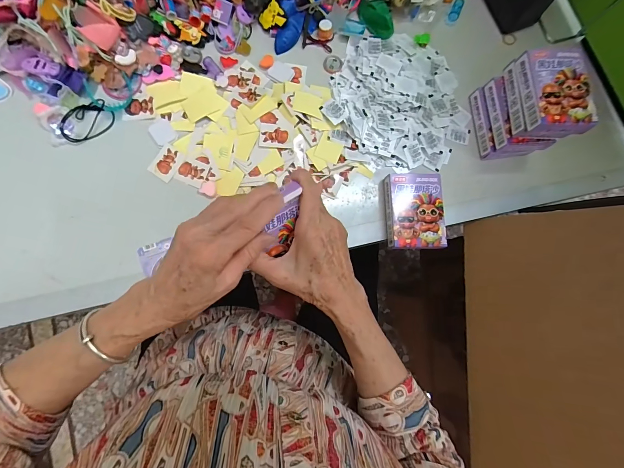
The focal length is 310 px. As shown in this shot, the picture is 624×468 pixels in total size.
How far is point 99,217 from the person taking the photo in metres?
0.348

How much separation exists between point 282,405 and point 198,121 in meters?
0.328

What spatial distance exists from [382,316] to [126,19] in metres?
0.958

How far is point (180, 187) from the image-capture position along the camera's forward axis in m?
0.361

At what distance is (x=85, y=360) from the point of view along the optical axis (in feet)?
0.797

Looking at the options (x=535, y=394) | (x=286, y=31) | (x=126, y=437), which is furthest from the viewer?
(x=286, y=31)

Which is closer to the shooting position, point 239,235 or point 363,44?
point 239,235

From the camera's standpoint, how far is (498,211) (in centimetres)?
40.8

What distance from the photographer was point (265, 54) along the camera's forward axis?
399mm

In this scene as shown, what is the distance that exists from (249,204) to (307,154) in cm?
14.2

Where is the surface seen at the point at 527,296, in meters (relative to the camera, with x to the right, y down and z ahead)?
(0.262, 0.077, 0.375)

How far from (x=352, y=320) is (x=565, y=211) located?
0.930 ft

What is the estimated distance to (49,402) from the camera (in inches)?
9.47

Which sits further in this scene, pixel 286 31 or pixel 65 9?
pixel 286 31

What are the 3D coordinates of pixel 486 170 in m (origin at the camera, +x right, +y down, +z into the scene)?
(0.236, -0.086, 0.417)

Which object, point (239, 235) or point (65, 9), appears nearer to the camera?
point (239, 235)

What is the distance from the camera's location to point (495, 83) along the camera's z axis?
1.276ft

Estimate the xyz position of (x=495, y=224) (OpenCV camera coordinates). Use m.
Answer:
(0.240, -0.013, 0.402)

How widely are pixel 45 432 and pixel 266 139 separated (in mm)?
345

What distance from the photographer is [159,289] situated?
25.0cm

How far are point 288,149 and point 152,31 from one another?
0.725ft

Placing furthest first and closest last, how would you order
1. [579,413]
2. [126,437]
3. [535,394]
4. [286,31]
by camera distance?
[286,31] → [535,394] → [579,413] → [126,437]

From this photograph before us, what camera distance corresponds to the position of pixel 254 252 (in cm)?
27.3
